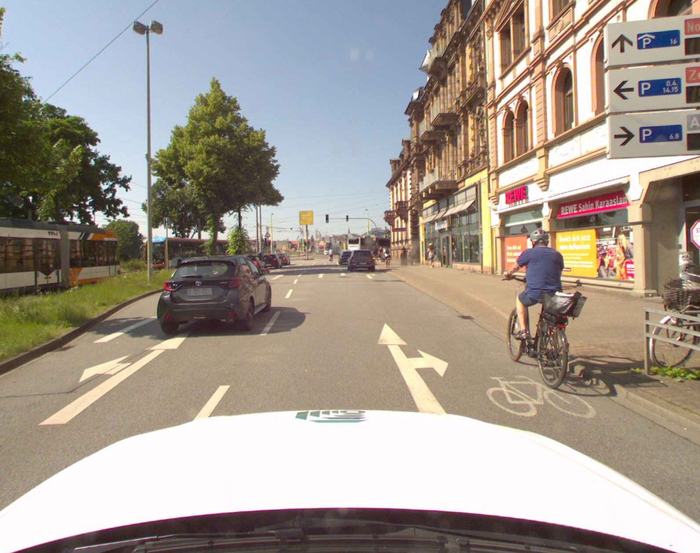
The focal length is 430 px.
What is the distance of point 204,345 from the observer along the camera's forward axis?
7.06 metres

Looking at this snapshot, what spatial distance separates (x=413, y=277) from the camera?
22.5 m

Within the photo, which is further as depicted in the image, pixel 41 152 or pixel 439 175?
pixel 439 175

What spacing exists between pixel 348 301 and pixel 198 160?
62.8 feet

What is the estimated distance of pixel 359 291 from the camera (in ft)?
50.9

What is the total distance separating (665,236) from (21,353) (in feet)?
47.3

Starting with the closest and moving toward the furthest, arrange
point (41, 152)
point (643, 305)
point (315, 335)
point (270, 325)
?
point (643, 305) < point (315, 335) < point (270, 325) < point (41, 152)

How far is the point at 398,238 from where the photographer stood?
53.3 meters

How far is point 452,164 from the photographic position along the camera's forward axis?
1123 inches

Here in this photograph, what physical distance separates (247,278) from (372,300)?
5.28 metres

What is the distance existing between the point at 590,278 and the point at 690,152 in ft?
30.8

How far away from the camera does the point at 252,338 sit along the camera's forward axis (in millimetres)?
7475

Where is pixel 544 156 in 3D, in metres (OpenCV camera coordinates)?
(7.15, -4.39, 16.00)

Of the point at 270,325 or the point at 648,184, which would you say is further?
the point at 648,184

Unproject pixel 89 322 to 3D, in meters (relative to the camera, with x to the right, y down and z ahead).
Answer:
(-6.03, 1.04, 9.63)

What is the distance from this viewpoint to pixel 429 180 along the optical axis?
29140 mm

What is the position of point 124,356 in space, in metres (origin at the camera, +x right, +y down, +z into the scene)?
(-3.52, 1.22, 6.55)

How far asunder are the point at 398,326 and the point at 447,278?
41.6 feet

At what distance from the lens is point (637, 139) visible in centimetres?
561

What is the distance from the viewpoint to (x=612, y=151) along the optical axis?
5.39m

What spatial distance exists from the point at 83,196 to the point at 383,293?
47.6 metres

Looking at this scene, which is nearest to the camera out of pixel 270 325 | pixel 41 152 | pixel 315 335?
pixel 315 335

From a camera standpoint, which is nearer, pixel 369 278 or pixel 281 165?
pixel 369 278
